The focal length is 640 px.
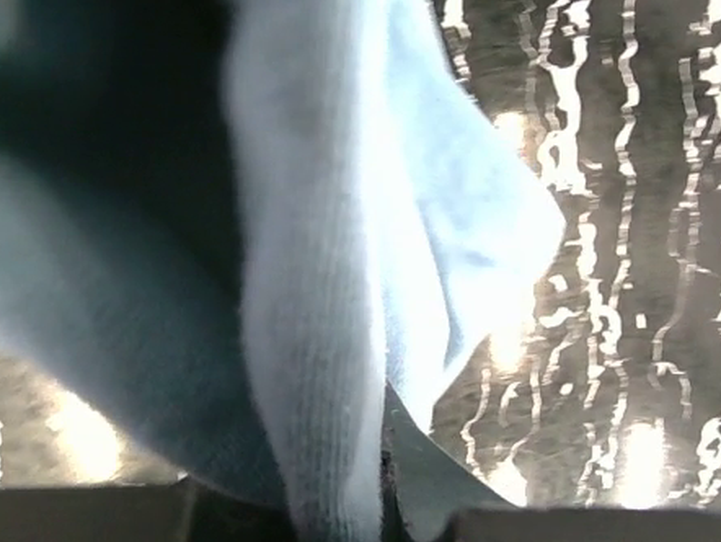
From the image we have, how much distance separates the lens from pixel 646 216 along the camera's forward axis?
0.352m

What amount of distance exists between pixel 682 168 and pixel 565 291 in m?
0.093

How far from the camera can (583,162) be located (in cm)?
32.7

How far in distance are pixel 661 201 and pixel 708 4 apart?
10.0 cm

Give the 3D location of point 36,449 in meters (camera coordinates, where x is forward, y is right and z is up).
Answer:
(0.270, -0.141, -0.078)

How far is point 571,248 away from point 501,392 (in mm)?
87

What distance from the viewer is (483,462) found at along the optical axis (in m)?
0.364

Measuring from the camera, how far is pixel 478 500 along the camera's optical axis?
7.6 centimetres

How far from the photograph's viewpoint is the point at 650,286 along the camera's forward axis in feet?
1.208

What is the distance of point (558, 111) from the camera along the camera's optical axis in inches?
12.34

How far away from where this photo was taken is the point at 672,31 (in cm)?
32.3

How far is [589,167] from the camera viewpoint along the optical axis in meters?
0.329

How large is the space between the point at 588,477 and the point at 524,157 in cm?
21.5

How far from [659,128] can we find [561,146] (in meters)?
0.061

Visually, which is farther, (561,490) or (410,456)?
(561,490)

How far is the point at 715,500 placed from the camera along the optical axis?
1.488 ft

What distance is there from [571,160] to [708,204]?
0.338 feet

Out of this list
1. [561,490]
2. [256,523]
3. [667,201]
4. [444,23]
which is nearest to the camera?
[256,523]

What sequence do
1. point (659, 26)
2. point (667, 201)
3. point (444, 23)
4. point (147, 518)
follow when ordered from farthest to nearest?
point (667, 201), point (659, 26), point (444, 23), point (147, 518)

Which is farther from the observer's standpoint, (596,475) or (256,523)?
(596,475)

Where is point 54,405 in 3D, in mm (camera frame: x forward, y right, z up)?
(268, -132, -58)

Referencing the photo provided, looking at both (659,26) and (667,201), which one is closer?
(659,26)

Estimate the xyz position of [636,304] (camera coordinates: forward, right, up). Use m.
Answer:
(0.368, 0.160, -0.020)
